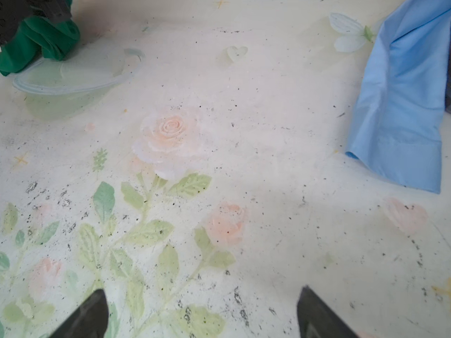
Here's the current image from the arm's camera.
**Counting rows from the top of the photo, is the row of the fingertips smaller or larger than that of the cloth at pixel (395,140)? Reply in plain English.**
The row number is larger for the fingertips.

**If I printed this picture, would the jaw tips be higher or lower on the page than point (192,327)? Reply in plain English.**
The jaw tips are higher in the picture.

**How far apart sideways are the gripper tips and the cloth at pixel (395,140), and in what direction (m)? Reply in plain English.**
The lateral move that lines the hand up with the cloth at pixel (395,140) is 0.216 m to the right.

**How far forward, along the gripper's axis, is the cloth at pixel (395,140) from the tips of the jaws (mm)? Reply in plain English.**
Projected onto the approach axis, the distance from the fingertips to the cloth at pixel (395,140) comes to 181 mm.

